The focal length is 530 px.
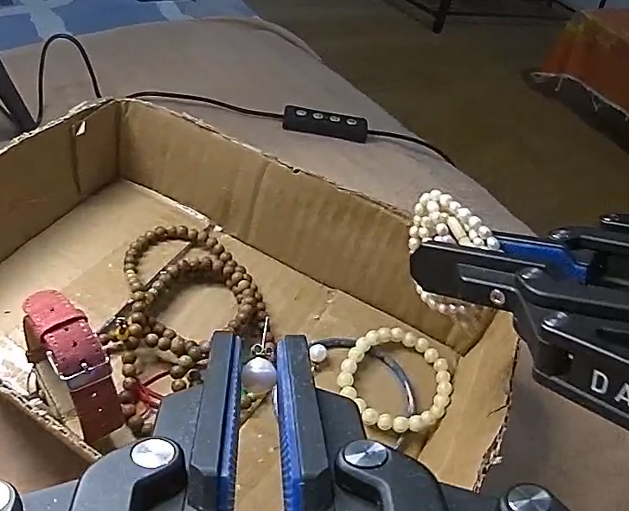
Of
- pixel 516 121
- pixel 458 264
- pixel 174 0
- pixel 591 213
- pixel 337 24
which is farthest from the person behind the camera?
pixel 337 24

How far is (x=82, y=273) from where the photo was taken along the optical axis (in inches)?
10.46

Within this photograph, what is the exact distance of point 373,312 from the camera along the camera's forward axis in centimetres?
29.0

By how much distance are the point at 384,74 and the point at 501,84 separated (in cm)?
40.6

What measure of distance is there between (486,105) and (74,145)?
1283 mm

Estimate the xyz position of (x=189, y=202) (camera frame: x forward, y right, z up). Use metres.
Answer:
(0.316, -0.075, 0.032)

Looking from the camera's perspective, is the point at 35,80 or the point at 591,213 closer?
the point at 35,80

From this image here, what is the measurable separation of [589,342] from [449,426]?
133mm

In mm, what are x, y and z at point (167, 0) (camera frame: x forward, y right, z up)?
(610, -184, 328)

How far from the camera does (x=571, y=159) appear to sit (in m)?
1.256

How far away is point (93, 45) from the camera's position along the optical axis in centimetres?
46.1

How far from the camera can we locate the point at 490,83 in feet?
4.825

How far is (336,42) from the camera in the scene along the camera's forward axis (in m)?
1.446

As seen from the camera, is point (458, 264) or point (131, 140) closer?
point (458, 264)

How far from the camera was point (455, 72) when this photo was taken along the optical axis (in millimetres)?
1467

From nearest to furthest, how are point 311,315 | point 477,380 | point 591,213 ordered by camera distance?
point 477,380
point 311,315
point 591,213

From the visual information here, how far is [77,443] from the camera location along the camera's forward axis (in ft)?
0.490

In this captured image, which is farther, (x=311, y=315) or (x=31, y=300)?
(x=311, y=315)

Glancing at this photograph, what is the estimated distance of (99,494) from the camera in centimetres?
6.7

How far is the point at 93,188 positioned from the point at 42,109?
12.5cm

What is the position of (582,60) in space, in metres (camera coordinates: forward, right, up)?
(1.373, 0.817, 0.559)

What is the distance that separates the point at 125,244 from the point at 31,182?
0.064m

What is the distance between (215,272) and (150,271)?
3.6cm
